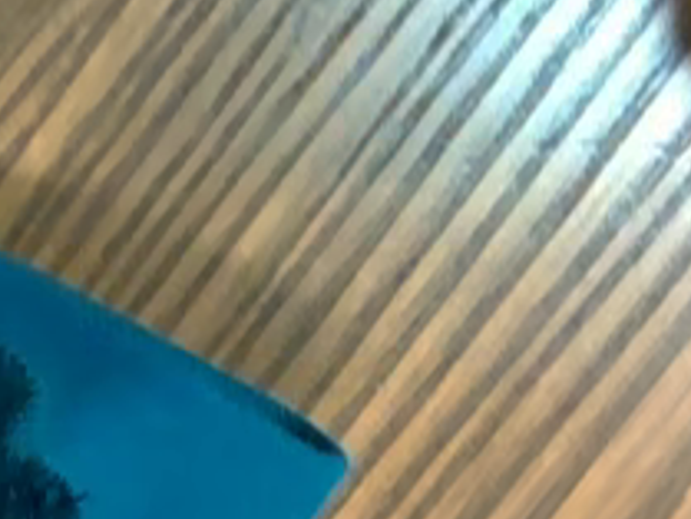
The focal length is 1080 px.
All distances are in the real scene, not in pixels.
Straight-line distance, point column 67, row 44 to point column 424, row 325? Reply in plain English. Around 70 millimeters.
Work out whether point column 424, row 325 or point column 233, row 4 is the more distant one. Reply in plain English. Point column 424, row 325 is further away.
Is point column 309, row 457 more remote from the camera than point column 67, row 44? Yep
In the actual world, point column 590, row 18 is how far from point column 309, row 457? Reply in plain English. Roughly 77 millimeters.
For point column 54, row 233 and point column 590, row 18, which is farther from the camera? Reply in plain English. Point column 590, row 18 sits farther back.
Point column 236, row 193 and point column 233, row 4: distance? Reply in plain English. Around 27 millimeters.
